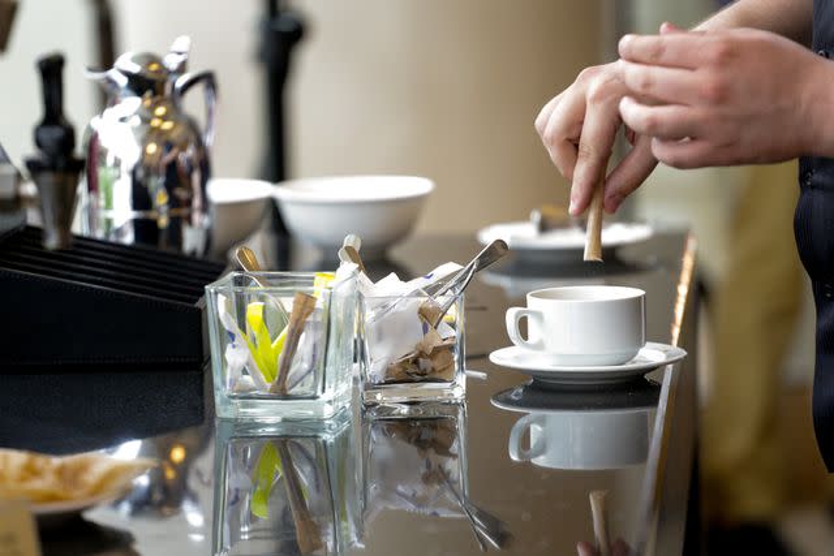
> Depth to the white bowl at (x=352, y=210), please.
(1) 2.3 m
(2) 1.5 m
(1) 2.3 m
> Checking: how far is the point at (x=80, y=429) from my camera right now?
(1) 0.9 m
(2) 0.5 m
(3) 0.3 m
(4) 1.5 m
(4) 1.5 m
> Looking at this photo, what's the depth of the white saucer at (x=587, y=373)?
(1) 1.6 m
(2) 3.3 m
(1) 1.6 m
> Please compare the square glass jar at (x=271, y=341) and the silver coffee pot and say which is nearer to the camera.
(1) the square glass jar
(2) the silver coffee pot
(1) the square glass jar
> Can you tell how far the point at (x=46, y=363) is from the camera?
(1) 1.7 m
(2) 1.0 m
(1) 1.7 m
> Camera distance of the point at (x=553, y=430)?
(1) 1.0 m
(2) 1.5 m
(2) 1.5 m
